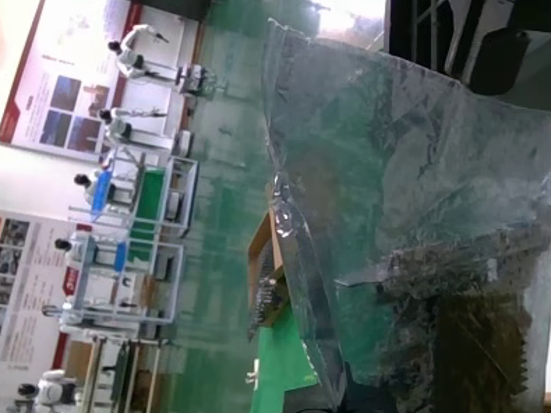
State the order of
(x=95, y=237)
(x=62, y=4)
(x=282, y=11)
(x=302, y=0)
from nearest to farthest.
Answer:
(x=302, y=0) < (x=282, y=11) < (x=95, y=237) < (x=62, y=4)

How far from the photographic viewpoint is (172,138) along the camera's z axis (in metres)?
7.173

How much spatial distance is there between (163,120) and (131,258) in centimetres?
213.1

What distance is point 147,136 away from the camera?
695.2 cm

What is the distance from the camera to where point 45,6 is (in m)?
7.560

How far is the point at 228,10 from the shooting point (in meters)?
7.054

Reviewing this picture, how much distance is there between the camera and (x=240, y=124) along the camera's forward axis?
5309mm

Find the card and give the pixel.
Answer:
(484,323)

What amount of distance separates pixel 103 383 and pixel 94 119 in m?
3.423

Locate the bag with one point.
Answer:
[428,184]

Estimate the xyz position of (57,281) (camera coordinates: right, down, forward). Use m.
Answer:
(-2.742, 0.935, 7.157)

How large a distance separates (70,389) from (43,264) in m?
1.620

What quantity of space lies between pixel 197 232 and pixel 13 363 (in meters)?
2.849

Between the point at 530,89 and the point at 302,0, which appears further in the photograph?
the point at 302,0

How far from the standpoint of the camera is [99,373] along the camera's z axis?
6.215 m

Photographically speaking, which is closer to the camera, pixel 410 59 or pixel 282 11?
pixel 410 59

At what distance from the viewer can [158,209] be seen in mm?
6469

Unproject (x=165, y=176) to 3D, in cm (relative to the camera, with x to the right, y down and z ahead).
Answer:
(-128.8, -36.0, 654.9)

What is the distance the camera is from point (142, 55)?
7.796m
